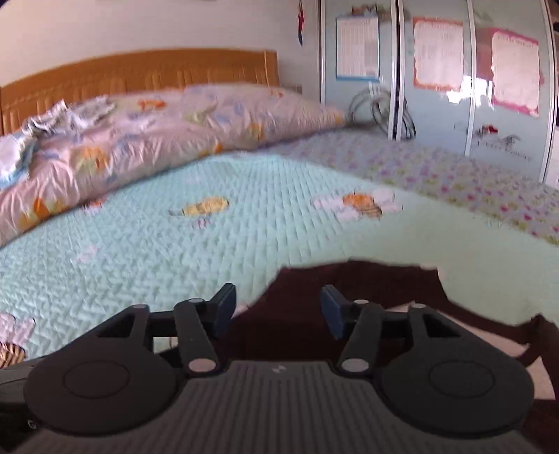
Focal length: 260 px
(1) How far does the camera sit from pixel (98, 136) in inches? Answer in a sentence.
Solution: I'd say 22.1in.
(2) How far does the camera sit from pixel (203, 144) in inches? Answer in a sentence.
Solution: I'd say 30.2in.
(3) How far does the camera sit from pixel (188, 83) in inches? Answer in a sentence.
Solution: I'd say 46.3in.
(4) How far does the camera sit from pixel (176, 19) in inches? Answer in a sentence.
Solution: I'd say 41.8in.
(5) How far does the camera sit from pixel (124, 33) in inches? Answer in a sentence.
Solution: I'd say 35.6in.
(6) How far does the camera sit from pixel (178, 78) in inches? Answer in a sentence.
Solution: I'd say 44.1in.
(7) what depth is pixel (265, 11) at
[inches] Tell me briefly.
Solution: 56.9in or so.
